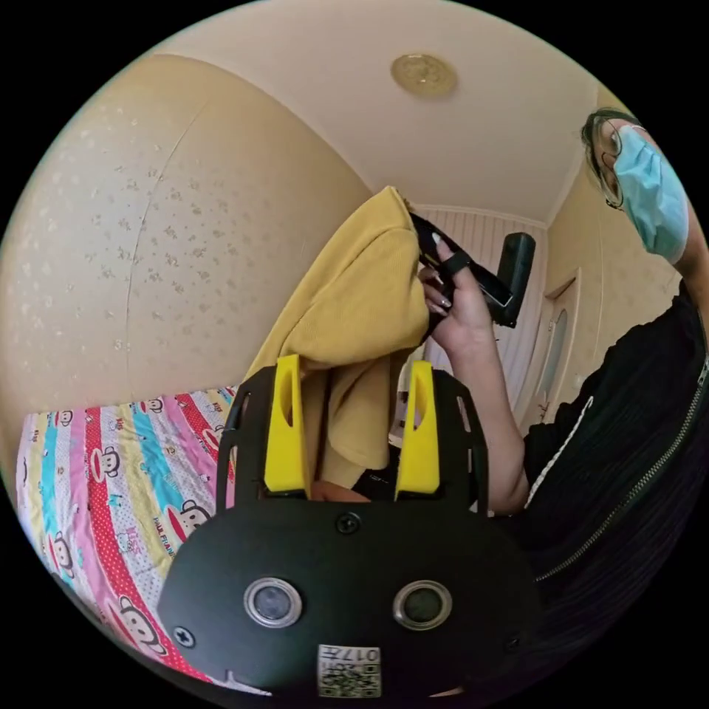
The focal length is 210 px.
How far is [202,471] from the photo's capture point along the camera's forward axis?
956 millimetres

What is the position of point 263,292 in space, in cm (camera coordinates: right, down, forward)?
(-102.9, -75.4, 205.2)

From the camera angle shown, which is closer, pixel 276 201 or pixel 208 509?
pixel 208 509

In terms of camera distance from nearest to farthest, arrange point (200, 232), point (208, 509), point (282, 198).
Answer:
point (208, 509)
point (200, 232)
point (282, 198)

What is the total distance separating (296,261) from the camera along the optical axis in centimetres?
226.0

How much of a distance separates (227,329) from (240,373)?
1.711 feet

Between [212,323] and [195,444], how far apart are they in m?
1.13

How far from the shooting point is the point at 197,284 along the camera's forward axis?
4.743 ft

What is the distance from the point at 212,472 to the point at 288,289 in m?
2.02

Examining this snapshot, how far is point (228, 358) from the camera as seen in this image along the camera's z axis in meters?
1.93

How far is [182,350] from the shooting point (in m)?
1.49

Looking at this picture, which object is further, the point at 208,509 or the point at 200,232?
the point at 200,232

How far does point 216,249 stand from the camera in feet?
4.80

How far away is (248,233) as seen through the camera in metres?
1.66

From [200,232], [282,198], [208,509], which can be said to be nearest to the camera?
[208,509]

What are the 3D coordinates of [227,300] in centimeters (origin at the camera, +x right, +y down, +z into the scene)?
(-127.1, -60.6, 174.8)

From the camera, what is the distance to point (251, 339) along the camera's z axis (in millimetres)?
2106

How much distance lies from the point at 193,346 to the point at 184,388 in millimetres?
425

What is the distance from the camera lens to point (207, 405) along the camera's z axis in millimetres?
1585

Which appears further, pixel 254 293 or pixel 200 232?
pixel 254 293

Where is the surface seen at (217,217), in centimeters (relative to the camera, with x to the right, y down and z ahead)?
(-126.7, -130.3, 134.2)

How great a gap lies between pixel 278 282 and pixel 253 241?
54.8 cm

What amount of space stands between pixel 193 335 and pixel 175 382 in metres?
0.48
